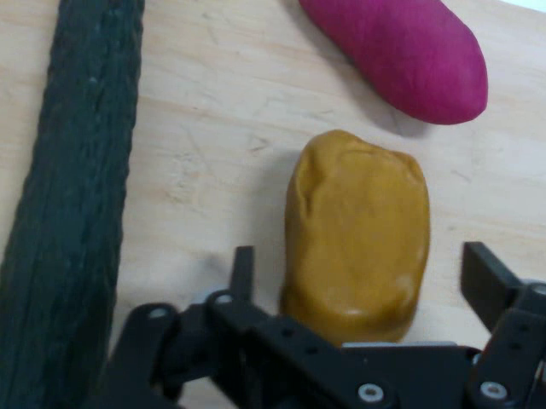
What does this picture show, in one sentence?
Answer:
It shows a black robotic gripper over a pale wooden surface that holds a yellow-brown potato-like item, a long dark green cucumber-like item and a rounded magenta item.
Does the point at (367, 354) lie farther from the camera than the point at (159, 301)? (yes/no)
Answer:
no
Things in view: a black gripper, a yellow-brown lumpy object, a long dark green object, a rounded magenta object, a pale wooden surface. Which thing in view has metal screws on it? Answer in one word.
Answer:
Gripper
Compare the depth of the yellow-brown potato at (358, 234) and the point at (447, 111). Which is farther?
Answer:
the point at (447, 111)
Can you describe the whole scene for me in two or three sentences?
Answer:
A black gripper reaches in from the bottom of the view, with its fingers on either side of a lumpy yellow-brown object that looks like a potato. A long dark green object resembling a cucumber lies on the left, and a smooth magenta object rests near the top. Everything sits on a pale wooden surface.
